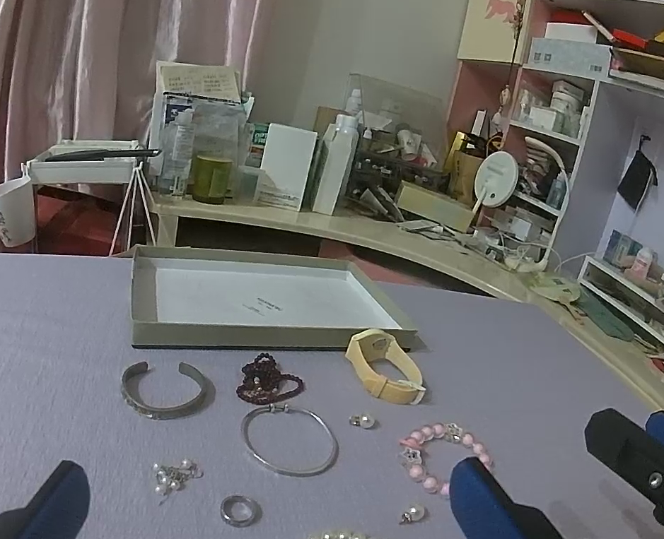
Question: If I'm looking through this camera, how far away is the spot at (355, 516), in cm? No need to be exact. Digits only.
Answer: 25

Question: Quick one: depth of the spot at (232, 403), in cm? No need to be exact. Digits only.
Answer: 32

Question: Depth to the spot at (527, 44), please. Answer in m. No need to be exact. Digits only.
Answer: 1.09

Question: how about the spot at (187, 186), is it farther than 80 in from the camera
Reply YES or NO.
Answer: NO

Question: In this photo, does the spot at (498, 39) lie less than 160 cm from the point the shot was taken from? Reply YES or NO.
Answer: YES

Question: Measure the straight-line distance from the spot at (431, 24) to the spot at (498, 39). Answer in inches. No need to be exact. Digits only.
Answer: 9

